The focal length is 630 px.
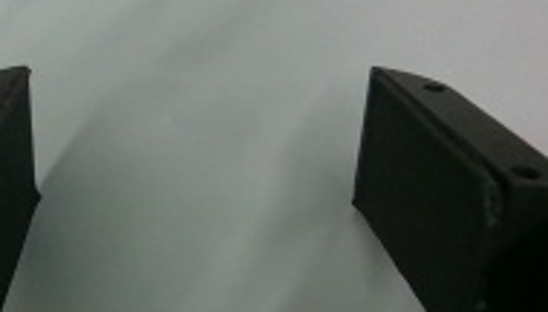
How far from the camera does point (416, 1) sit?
135 millimetres

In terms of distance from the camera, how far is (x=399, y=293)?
10.8cm

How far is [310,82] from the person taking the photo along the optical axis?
122 millimetres

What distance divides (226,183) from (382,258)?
0.028m

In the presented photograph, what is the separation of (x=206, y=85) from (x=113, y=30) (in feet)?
0.072

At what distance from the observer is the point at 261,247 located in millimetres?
108

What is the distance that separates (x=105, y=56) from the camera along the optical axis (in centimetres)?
11.7

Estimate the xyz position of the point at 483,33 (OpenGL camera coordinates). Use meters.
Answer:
(0.041, 0.025, -0.134)

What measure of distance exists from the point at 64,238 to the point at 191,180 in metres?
0.024

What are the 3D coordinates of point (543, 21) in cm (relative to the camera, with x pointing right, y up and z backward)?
(5.3, 2.7, -13.7)

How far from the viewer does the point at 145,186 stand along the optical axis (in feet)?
0.354

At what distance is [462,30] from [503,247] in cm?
6.9

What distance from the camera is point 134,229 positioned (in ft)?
0.343

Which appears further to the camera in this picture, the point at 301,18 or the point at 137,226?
the point at 301,18

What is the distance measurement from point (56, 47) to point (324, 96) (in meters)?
0.052

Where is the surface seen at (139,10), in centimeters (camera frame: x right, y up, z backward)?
(-2.7, 2.9, -12.2)

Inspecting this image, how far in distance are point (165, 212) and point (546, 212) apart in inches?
2.26

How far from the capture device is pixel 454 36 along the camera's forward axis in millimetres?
132

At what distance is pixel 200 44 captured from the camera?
122 millimetres

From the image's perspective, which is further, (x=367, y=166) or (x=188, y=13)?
(x=188, y=13)
